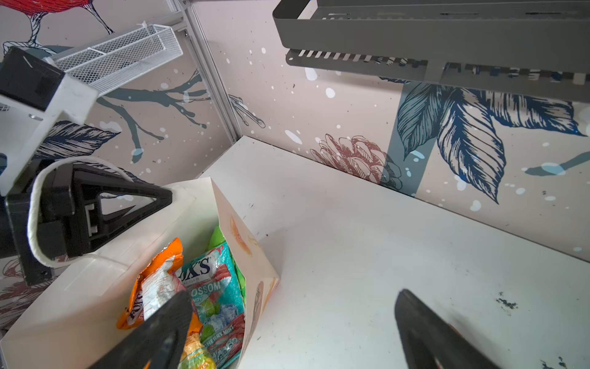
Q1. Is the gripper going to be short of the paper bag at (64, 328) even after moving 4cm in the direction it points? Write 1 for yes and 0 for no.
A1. 1

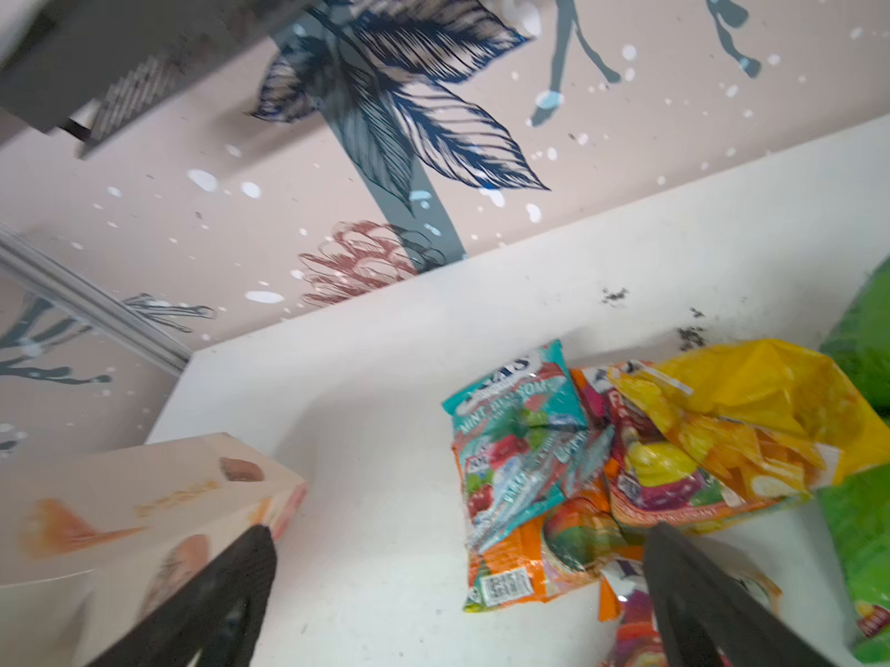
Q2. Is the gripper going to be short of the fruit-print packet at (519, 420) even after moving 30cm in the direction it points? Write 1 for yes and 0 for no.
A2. 0

